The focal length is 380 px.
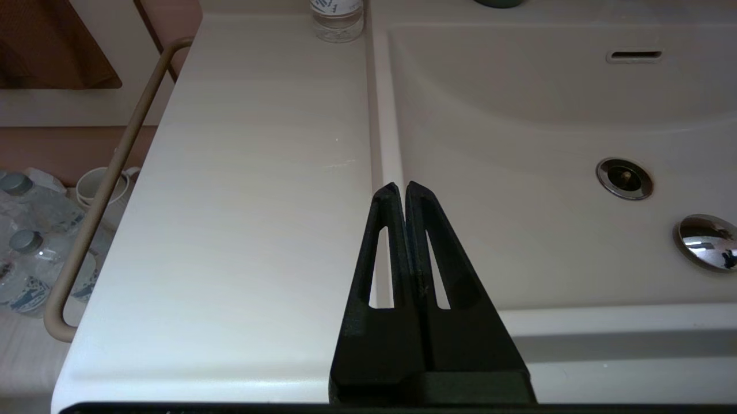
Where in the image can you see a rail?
(104, 190)

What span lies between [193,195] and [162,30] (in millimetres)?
343

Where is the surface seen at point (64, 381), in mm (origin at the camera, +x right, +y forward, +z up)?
(-186, 223, -104)

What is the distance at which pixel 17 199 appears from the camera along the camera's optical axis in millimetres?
507

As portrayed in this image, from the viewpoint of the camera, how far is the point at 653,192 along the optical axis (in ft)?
1.442

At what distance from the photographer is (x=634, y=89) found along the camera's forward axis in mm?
459

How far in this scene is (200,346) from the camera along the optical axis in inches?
9.45

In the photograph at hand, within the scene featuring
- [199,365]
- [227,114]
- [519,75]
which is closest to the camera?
[199,365]

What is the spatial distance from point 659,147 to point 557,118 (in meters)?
0.138

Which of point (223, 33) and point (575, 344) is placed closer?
point (575, 344)

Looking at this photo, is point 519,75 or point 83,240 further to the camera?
point 519,75

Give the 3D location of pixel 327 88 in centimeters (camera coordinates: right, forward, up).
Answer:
(-4.6, 41.5, 13.8)

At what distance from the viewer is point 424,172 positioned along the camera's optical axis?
0.385 metres

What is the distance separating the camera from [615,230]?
405 millimetres

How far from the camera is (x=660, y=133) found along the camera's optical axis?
48.6 cm

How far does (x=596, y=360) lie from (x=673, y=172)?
1.085 feet

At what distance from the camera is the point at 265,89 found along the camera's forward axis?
40.3 cm

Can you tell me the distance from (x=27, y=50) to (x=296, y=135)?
0.402 meters
